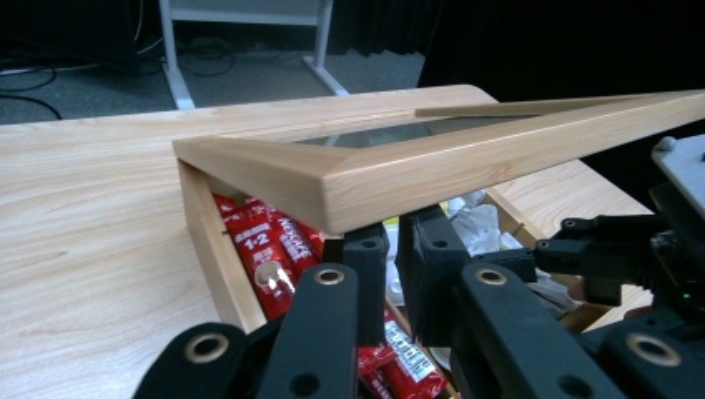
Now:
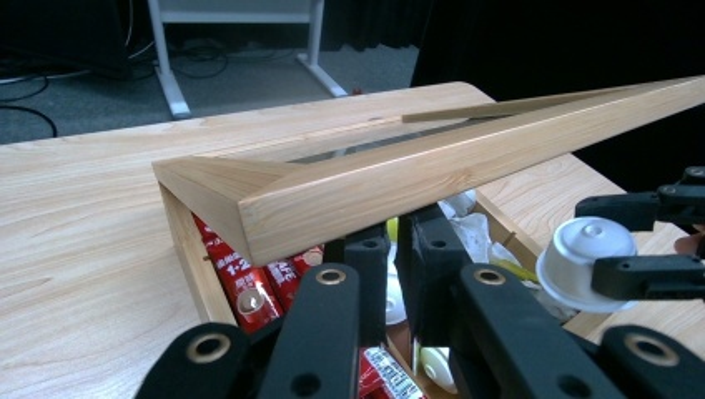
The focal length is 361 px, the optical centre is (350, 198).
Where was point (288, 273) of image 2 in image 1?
[304, 250]
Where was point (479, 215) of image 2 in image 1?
[489, 206]
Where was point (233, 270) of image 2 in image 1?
[251, 244]
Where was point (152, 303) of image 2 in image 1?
[165, 280]
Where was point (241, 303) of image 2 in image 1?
[259, 275]
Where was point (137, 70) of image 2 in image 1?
[144, 66]
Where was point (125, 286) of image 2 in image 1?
[139, 263]
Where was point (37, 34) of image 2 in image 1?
[48, 26]
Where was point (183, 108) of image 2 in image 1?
[189, 105]
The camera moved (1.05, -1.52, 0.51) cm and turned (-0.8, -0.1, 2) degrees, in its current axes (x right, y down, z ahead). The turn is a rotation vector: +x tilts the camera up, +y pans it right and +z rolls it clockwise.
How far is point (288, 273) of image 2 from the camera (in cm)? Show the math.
In image 1: (304, 250)
Lens distortion: small
Corrected for the turn = (304, 250) rotated by (0.8, 0.1, -2) degrees = (306, 246)
Disparity in y = 246 - 273 = -27 px
Pixels from centre = 246 - 198 = 48 px
Depth = (focal length · move down - pixels from centre · move ahead) / disparity = (361 · (-1.52) - 48 · 0.51) / (-27) = (-548.72 - 24.48) / (-27) = -573.2 / (-27) = 21.2 cm
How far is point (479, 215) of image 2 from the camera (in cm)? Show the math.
In image 1: (489, 206)
Lens distortion: small
Corrected for the turn = (489, 206) rotated by (0.8, 0.1, -2) degrees = (490, 196)
Disparity in y = 196 - 215 = -19 px
Pixels from centre = 196 - 198 = -2 px
Depth = (focal length · move down - pixels from centre · move ahead) / disparity = (361 · (-1.52) - (-2) · 0.51) / (-19) = (-548.72 - (-1.02)) / (-19) = -547.7 / (-19) = 28.8 cm
